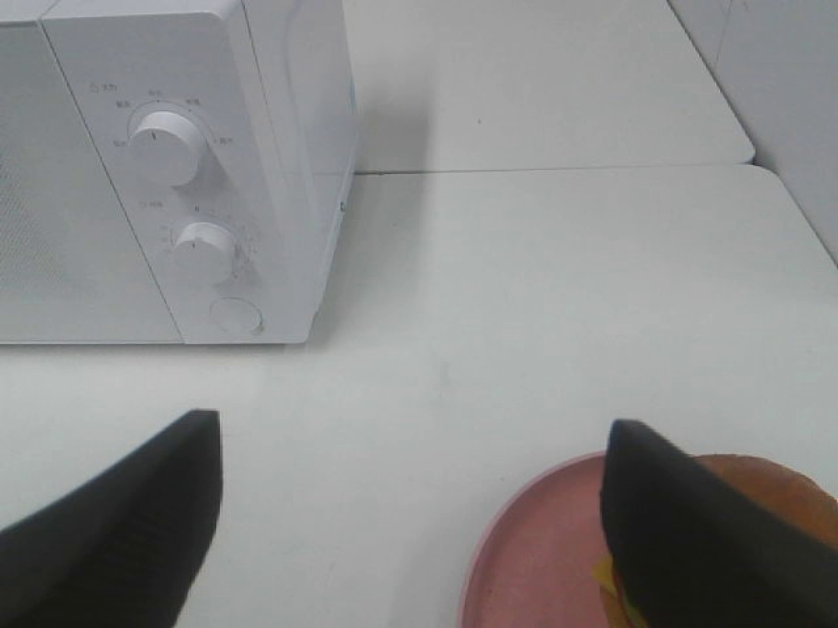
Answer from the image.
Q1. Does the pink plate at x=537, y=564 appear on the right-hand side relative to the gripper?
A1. Yep.

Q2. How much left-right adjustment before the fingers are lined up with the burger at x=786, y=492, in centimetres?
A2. 15.5 to the right

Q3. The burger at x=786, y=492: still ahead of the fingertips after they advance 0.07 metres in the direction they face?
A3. Yep.

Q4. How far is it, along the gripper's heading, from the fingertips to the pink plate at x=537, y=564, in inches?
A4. 6.8

